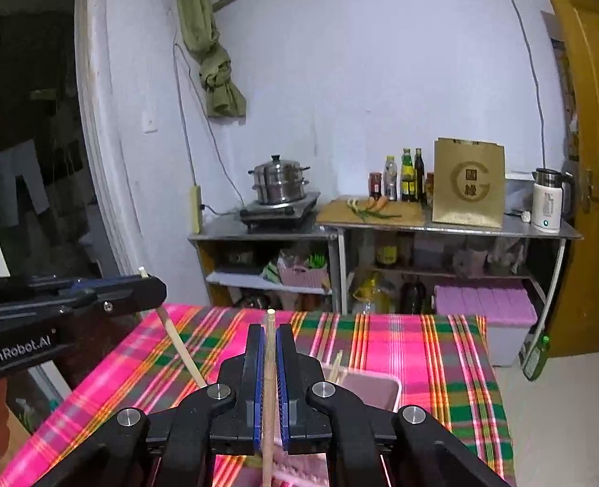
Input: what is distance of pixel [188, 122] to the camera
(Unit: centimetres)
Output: about 131 cm
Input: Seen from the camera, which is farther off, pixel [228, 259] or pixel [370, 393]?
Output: pixel [228, 259]
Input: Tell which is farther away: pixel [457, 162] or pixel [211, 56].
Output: pixel [211, 56]
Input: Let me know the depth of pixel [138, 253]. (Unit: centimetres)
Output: about 114 cm
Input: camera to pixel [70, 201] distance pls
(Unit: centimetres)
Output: about 238 cm
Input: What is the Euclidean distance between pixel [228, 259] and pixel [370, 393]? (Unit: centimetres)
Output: about 131 cm
